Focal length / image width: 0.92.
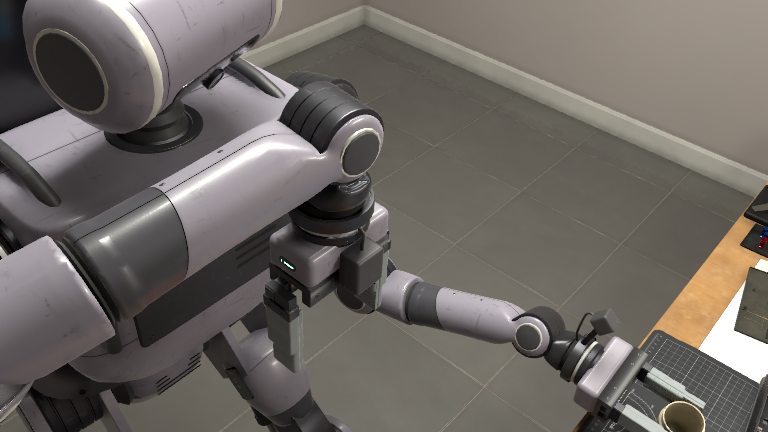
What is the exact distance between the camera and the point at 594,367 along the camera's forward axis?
0.901 m

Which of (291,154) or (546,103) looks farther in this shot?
(546,103)

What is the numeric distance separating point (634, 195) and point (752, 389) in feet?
5.501

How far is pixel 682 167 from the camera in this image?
2760 millimetres

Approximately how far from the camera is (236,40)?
662mm

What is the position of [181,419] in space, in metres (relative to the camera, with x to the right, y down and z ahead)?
(-0.511, 0.513, 1.779)

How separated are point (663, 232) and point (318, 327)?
125.9 centimetres

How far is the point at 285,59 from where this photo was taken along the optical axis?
3.251 meters

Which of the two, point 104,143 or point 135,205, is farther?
point 104,143

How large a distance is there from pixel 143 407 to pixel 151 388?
0.809m

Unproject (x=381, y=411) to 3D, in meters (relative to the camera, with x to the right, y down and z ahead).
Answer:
(-0.006, 0.507, 1.830)

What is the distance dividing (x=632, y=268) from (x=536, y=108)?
98.7cm

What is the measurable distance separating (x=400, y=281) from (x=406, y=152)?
1.706 metres

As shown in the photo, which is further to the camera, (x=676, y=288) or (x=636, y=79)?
(x=636, y=79)

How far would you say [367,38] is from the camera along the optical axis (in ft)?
11.353

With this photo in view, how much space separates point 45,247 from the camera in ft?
1.339

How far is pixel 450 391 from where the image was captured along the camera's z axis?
1890 mm

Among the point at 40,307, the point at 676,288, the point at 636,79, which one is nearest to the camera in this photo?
the point at 40,307

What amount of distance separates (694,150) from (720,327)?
1790mm

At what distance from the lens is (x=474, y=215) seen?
8.079 feet

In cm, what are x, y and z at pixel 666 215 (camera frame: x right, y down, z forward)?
(101.0, -0.2, 252.2)

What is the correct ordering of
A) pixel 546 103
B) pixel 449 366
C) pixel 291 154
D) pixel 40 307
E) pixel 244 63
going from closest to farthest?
1. pixel 40 307
2. pixel 291 154
3. pixel 244 63
4. pixel 449 366
5. pixel 546 103

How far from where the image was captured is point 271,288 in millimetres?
566
